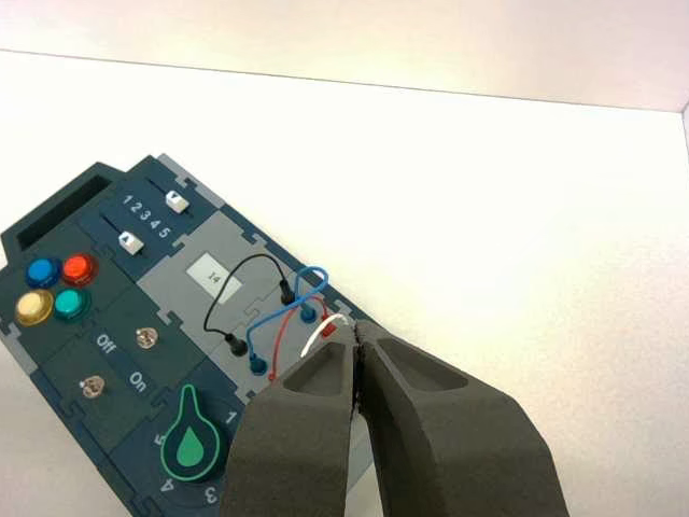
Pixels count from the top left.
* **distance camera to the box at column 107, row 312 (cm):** 38.4
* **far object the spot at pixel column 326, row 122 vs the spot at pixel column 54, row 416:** spot at pixel column 326, row 122
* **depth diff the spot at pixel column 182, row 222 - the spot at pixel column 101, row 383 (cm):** 7.0
